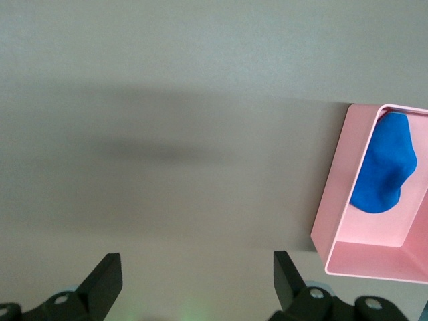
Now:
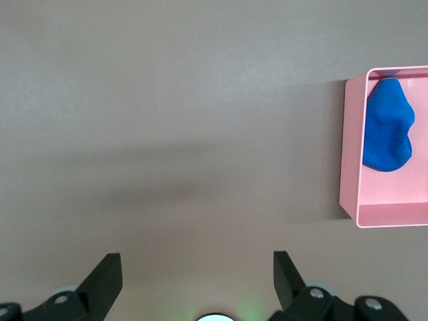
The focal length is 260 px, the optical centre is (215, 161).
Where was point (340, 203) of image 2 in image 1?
[311, 236]
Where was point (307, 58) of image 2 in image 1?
[313, 69]
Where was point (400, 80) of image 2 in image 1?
[409, 118]
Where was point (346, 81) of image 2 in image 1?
[350, 105]
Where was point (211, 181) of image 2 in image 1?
[173, 190]
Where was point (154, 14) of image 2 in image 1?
out of view
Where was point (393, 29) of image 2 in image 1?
[418, 55]
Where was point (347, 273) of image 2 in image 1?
hidden
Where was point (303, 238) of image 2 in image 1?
[264, 264]
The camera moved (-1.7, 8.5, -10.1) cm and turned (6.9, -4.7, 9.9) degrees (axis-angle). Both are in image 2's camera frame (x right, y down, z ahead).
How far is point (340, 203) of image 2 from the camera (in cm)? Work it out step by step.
Same point in image 1: (311, 236)
Lens distortion: small
With the camera's turn undone = (311, 236) rotated by (-6.9, 4.7, -9.9) degrees = (356, 253)
Parallax in y = 253 - 203 = 50 px
Pixels from centre = 253 - 161 = 92 px
Depth = (focal length * move down - pixels from centre * move ahead) / parallax = (260 * 8.5 - 92 * (-10.1)) / 50 = (2210 - (-929.2)) / 50 = 3139.2 / 50 = 62.8 cm
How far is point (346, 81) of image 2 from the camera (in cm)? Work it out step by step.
Same point in image 1: (350, 105)
Lens distortion: small
With the camera's turn undone = (350, 105) rotated by (-6.9, 4.7, -9.9) degrees = (365, 111)
Parallax in y = 111 - 81 = 30 px
Pixels from centre = 111 - 161 = -50 px
Depth = (focal length * move down - pixels from centre * move ahead) / parallax = (260 * 8.5 - (-50) * (-10.1)) / 30 = (2210 - 505) / 30 = 1705 / 30 = 56.8 cm
